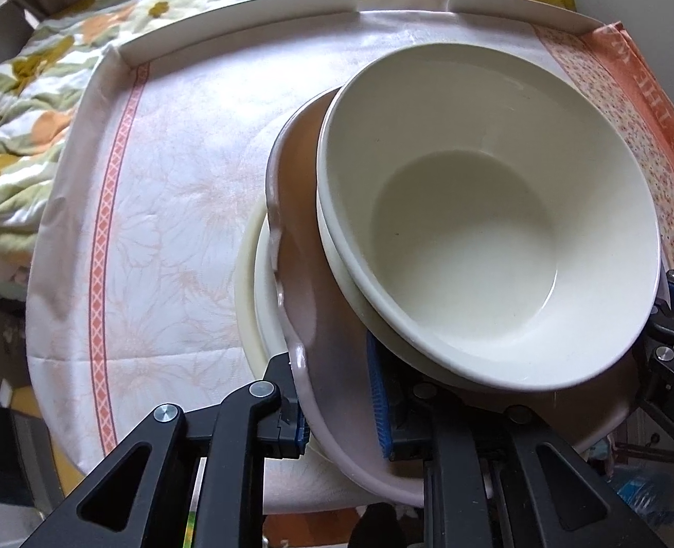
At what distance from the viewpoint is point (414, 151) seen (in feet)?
0.387

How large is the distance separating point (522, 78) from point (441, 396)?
117 millimetres

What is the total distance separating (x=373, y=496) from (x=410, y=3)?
30.90 inches

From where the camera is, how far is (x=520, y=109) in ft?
0.329

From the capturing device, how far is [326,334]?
0.092 metres

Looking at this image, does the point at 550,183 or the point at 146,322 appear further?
the point at 146,322

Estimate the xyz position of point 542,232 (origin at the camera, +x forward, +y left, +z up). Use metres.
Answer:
(0.110, -0.084, 0.016)

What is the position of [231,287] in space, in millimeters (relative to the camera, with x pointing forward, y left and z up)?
(174, 60, -8)

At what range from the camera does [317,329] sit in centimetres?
9.1

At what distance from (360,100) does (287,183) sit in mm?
35

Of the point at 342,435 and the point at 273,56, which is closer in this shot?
the point at 342,435

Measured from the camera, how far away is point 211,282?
6.91 inches

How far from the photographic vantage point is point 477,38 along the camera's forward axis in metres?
0.236

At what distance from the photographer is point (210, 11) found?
21.3 cm

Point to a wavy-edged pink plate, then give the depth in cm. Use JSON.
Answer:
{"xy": [298, 264], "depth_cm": 9.3}

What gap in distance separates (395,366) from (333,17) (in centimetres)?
32.1

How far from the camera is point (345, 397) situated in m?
0.088

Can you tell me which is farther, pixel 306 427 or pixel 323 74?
pixel 323 74
